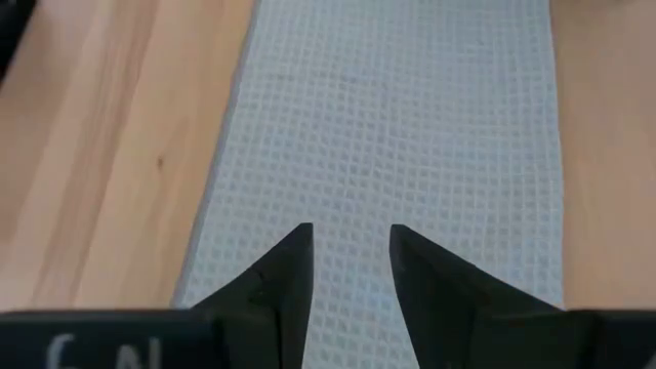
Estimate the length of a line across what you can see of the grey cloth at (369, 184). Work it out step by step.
Actual size ≈ 20.6 cm
Edges: (208, 184), (561, 184)
Apparent size = 561 - 208 = 353 px
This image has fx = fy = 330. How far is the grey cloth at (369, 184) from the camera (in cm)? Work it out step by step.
Distance from the camera = focal length · actual size / apparent size = 330 · 20.6 / 353 = 19.3 cm
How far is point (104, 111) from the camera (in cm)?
21.5
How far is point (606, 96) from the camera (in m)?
0.208
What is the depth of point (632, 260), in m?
0.178
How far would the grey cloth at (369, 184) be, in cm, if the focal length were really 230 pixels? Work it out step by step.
Distance from the camera = focal length · actual size / apparent size = 230 · 20.6 / 353 = 13.4 cm
